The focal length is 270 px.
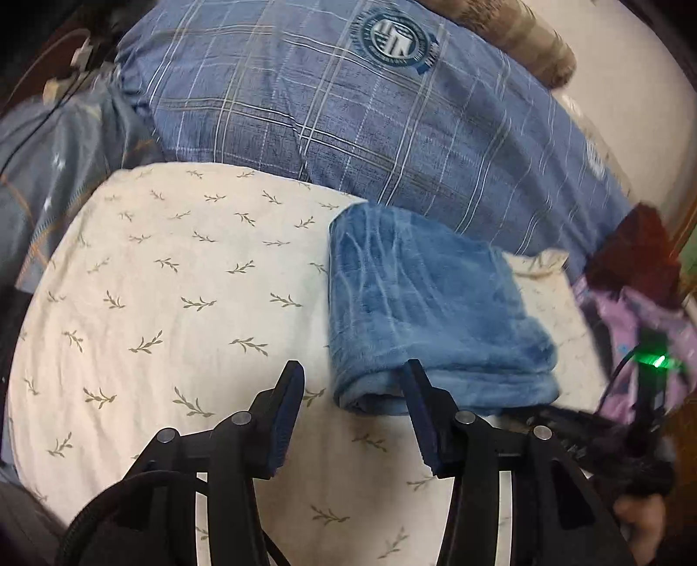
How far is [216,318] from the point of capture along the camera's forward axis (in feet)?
0.639

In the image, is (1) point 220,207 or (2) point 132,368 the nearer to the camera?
(2) point 132,368

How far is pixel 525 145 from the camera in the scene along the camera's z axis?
0.422 meters

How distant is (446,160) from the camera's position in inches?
17.32

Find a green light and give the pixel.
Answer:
(658, 362)

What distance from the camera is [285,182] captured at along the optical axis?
35.0 cm

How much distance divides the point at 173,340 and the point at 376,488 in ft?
0.595

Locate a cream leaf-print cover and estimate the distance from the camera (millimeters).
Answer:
(174, 305), 187 millimeters

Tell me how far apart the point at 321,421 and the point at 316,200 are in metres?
0.283

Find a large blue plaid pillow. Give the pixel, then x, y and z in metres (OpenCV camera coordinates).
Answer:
[349, 109], at (-0.001, -0.309, 0.381)

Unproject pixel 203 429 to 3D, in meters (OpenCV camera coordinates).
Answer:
(-0.093, 0.087, 0.137)

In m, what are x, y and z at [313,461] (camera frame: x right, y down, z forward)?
(-0.024, 0.112, 0.153)

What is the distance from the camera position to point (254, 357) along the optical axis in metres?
0.186

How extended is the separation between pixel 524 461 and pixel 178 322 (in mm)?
224

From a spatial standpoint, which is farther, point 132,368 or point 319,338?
point 319,338

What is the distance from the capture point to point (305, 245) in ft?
0.954

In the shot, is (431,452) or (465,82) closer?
(431,452)

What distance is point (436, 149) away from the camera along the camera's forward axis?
16.94 inches

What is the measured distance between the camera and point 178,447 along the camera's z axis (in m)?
0.062

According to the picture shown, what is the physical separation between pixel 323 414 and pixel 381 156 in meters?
0.414
